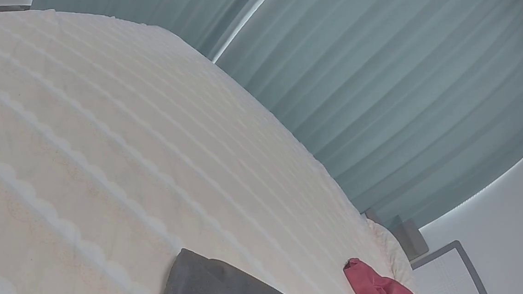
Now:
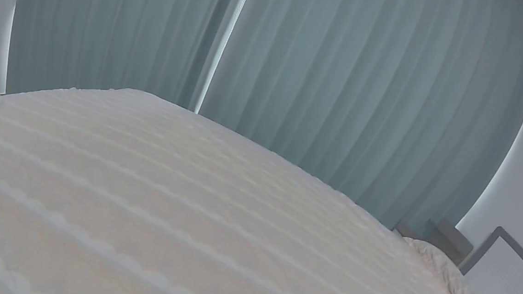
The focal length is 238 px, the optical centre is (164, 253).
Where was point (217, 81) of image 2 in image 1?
[239, 39]
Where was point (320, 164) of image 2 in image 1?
[312, 136]
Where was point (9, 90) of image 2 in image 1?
[35, 3]
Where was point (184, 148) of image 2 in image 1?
[198, 87]
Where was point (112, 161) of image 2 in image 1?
[149, 82]
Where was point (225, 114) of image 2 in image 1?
[239, 70]
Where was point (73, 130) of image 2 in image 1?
[120, 53]
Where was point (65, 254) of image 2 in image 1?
[126, 120]
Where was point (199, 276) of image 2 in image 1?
[195, 154]
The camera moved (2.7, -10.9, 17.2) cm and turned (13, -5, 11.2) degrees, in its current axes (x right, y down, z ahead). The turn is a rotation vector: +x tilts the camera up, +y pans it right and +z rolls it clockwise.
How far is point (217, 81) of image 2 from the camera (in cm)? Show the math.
In image 1: (239, 39)
Lens distortion: too large to triangulate
Depth ≈ 106.8 cm
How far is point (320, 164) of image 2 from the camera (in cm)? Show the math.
In image 1: (312, 136)
Lens distortion: too large to triangulate
Depth ≈ 111.0 cm
